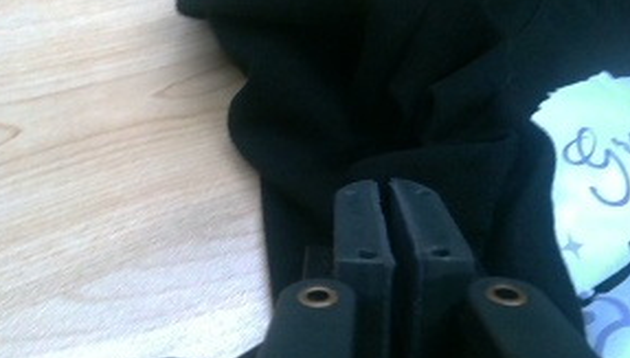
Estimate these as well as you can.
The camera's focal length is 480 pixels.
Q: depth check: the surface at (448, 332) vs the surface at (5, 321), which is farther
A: the surface at (5, 321)
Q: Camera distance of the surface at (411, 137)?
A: 12.4 centimeters
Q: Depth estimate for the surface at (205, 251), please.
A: 12.6 centimeters
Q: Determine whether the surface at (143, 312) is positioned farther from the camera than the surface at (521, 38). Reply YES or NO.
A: NO
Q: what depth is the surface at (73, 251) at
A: 12.0 centimeters
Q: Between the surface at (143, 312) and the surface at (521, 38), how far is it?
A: 16.5 centimeters
